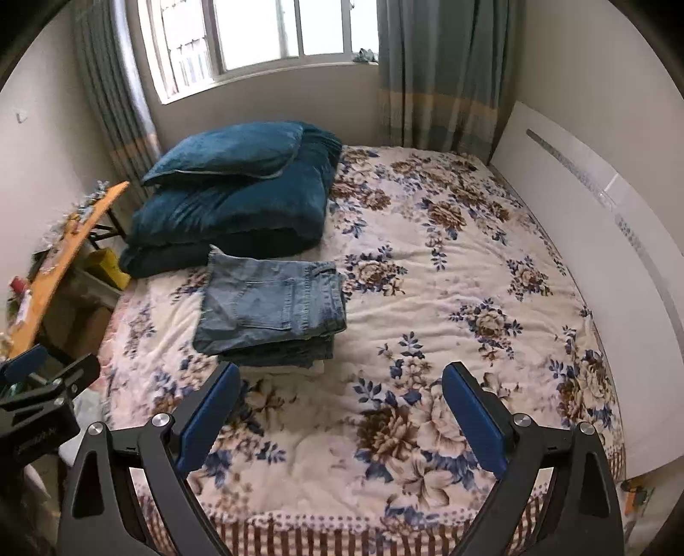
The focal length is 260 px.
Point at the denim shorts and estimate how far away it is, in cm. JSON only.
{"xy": [267, 313], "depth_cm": 53.3}
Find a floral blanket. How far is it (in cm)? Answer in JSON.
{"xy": [355, 458], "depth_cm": 51.4}
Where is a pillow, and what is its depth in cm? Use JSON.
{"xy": [260, 149], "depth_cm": 84.7}
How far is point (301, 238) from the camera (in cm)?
87.5
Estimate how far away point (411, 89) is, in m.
1.17
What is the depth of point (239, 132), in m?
0.91
